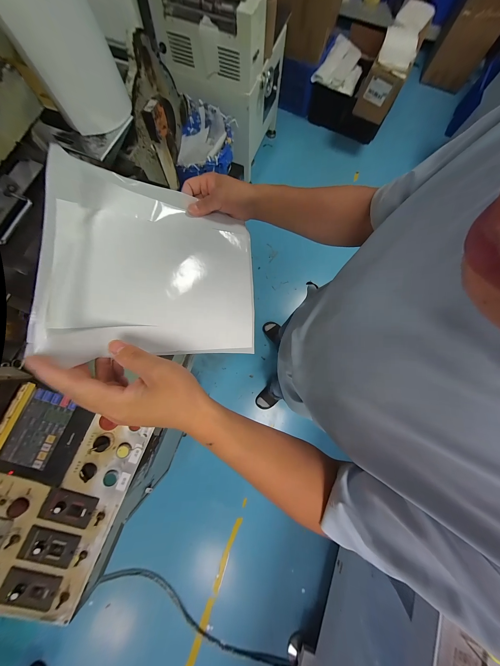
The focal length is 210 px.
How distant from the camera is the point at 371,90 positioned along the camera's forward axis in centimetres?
141.1

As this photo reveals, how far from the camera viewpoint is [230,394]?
4.311 ft

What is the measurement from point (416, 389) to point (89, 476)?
62.5 centimetres

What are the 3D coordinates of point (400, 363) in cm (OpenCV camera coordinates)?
(14.1, 2.9, 19.7)

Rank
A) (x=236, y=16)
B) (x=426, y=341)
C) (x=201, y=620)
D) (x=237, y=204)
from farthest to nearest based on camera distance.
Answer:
(x=201, y=620), (x=236, y=16), (x=237, y=204), (x=426, y=341)

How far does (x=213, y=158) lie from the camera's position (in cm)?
110.3

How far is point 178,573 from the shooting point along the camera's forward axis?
1.254 meters

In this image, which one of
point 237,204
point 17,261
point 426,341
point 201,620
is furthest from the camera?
point 201,620

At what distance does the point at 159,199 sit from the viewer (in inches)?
13.00

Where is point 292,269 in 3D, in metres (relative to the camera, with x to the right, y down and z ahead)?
(0.310, -0.462, 1.534)

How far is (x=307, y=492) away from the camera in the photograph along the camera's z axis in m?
0.240

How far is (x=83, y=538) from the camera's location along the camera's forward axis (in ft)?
1.483

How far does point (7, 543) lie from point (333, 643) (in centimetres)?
141.9

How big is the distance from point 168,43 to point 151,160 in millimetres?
930

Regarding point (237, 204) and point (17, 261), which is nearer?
point (237, 204)

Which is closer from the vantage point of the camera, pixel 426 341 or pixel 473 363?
pixel 473 363

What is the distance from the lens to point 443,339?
0.544 feet

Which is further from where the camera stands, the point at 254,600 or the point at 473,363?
the point at 254,600

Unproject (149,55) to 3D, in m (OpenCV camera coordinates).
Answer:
(-0.253, -0.703, 0.533)

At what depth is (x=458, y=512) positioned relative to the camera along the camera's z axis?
14.8cm

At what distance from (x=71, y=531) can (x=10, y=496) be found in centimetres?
14.4

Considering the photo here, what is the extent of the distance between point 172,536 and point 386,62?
3.332 meters

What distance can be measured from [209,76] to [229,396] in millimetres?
1748
